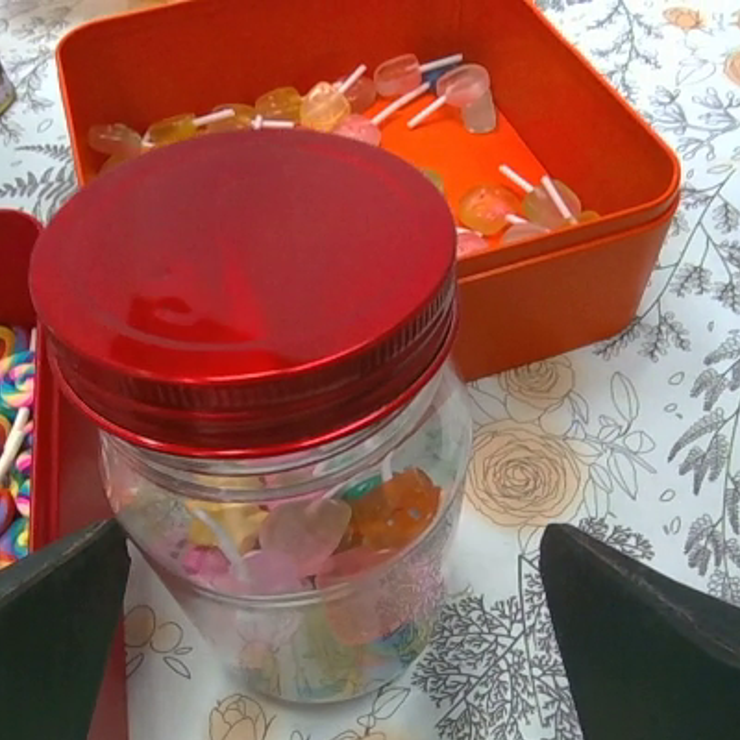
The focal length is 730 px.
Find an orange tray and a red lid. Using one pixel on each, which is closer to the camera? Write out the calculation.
Orange tray: pixel (550, 295), depth ≈ 23.0 cm
Red lid: pixel (241, 291), depth ≈ 9.6 cm
Comparison: 9.6 < 23.0
Closer: red lid
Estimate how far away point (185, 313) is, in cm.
9.5
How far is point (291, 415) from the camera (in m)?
0.093
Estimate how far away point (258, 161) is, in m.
0.113
